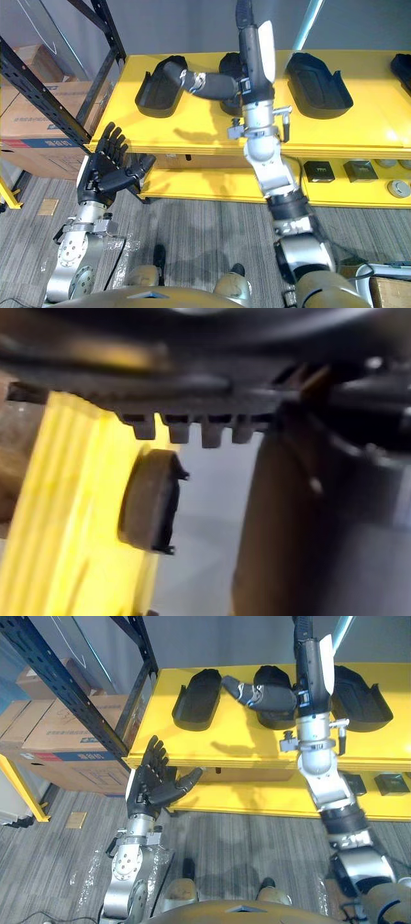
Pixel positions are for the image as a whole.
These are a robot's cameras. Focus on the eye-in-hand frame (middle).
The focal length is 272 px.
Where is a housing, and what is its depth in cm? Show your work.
Pixel: (150, 501)
Edge pixels: (143, 549), (162, 449)
Apparent size = sqrt((162 - 143)**2 + (549 - 449)**2) = 102 px
Actual size ~ 12.7 cm
Distance from the camera = focal length * actual size / apparent size = 272 * 12.7 / 102 = 33.9 cm
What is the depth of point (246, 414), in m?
0.07
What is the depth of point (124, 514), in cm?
33.3
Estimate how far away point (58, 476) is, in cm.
21.9
